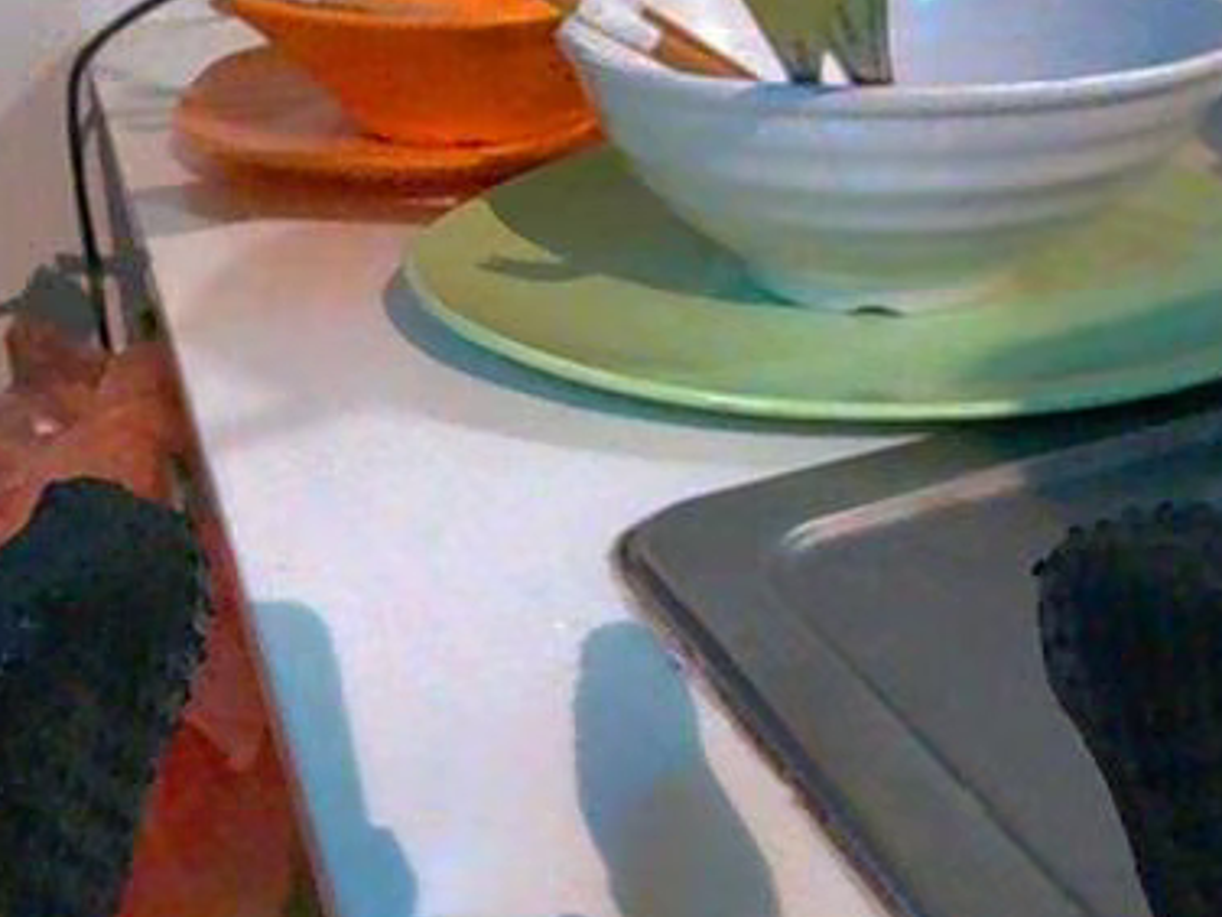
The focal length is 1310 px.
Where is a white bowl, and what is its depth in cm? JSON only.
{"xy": [1051, 86], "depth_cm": 24.5}
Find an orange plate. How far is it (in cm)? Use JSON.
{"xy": [258, 118], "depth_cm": 49.0}
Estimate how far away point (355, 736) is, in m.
0.207
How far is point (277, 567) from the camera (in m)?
0.252
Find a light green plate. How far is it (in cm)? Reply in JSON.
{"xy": [567, 274], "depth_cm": 34.3}
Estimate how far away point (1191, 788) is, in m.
0.084
